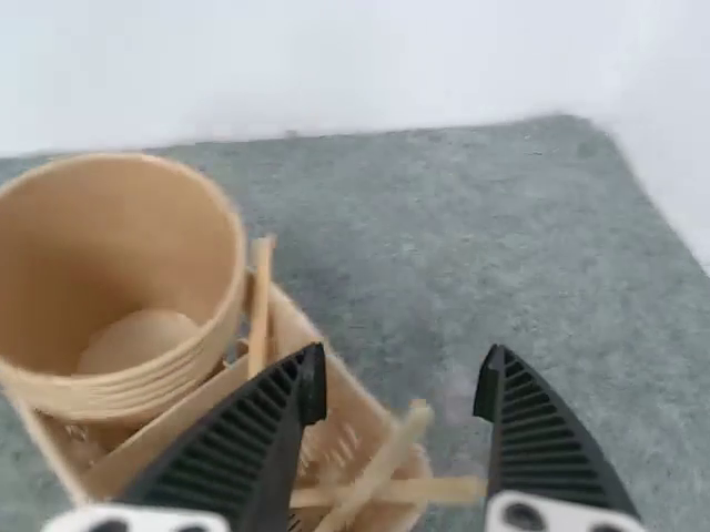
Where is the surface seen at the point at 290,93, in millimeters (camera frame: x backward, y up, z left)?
(-404, 140, 61)

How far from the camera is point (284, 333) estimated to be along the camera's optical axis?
0.574 feet

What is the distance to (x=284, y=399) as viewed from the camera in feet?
0.35

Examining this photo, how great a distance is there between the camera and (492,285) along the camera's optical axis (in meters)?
0.39

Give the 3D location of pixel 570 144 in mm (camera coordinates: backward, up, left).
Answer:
(-510, 124, -208)

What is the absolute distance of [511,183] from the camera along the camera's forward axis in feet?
1.51

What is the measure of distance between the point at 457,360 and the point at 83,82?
1.054ft

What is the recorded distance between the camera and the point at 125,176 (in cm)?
15.8

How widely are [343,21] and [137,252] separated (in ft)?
0.86

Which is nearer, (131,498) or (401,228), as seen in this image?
(131,498)

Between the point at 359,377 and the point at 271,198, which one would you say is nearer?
the point at 359,377

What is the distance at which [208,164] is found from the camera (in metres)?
0.41

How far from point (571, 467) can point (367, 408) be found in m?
0.08

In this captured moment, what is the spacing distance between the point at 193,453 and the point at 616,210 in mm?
464

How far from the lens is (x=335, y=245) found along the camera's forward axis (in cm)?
38.2

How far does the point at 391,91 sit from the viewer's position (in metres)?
0.43

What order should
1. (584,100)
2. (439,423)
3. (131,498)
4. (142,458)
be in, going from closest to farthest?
(131,498)
(142,458)
(439,423)
(584,100)

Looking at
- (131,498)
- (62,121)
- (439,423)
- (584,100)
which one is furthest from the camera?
(584,100)

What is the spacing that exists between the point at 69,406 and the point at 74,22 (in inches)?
11.27

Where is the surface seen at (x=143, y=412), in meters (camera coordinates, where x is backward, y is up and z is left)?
(-0.153, -0.045, 0.068)

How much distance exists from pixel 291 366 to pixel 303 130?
35.3 cm

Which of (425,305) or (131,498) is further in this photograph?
(425,305)

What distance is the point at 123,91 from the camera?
1.191ft
